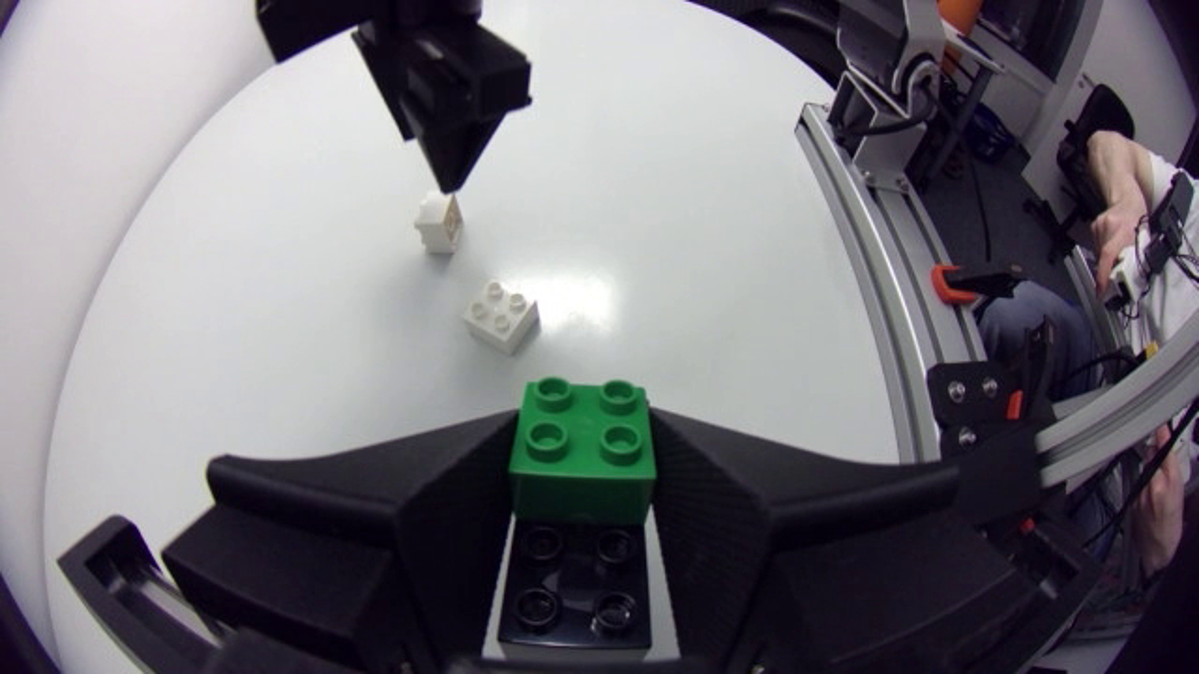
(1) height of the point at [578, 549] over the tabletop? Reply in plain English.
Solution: It's 5 inches up.
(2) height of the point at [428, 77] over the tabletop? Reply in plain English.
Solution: It's 6 inches up.
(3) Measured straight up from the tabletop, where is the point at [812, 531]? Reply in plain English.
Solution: Its height is 7 inches.
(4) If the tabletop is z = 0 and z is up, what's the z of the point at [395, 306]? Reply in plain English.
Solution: Its height is 0 inches.
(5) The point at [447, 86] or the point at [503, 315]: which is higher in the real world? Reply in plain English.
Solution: It's the point at [447, 86].
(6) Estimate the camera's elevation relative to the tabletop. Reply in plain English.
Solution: It's 9 inches up.
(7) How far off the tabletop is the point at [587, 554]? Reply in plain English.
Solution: It's 5 inches up.
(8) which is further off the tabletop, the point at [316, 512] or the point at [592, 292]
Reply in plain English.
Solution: The point at [316, 512] is higher.
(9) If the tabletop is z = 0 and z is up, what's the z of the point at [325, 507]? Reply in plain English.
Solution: Its height is 7 inches.
